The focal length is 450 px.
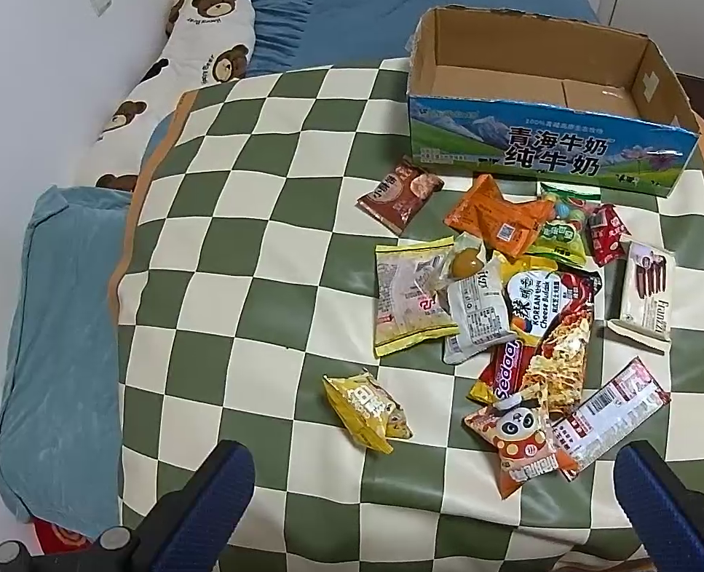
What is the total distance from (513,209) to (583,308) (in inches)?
5.05

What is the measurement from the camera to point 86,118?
3.270ft

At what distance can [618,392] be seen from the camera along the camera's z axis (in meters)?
0.381

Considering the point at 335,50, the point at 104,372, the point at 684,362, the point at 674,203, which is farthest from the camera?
the point at 335,50

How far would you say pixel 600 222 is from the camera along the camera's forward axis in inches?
16.65

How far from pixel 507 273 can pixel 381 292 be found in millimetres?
134

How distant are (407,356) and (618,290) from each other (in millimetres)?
234

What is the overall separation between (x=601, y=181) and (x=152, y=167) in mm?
634

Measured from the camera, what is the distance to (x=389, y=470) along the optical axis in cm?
39.9

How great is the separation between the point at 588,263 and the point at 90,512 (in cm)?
86.4

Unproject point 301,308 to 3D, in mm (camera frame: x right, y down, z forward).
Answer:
(-54, 24, 479)

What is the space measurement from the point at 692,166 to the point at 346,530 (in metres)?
0.605

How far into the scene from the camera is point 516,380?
400 mm

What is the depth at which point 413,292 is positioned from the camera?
43.4cm

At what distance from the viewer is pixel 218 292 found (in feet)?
1.626

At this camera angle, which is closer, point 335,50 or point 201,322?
point 201,322

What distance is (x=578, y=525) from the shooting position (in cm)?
35.6

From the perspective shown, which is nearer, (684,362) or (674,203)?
(684,362)

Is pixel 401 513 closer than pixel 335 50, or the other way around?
pixel 401 513

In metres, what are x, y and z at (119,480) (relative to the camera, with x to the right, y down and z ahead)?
(-0.298, 0.228, 0.462)

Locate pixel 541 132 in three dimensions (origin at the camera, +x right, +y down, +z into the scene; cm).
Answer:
(19.4, -16.6, 42.4)

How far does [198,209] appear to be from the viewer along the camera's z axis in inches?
21.66

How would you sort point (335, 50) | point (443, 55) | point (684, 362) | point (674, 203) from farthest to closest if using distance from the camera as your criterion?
point (335, 50)
point (443, 55)
point (674, 203)
point (684, 362)
